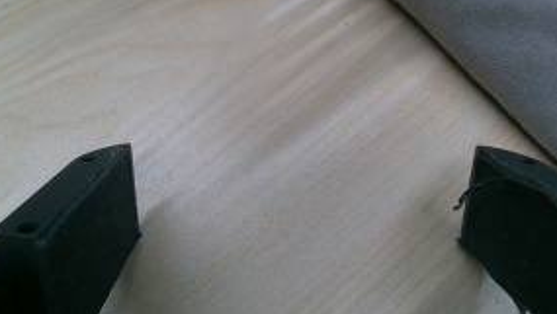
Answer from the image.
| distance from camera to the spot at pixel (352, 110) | 121 mm |
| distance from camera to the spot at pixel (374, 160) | 114 mm |
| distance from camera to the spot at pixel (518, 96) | 113 mm |
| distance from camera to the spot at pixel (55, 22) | 134 mm |
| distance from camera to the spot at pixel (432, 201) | 109 mm |
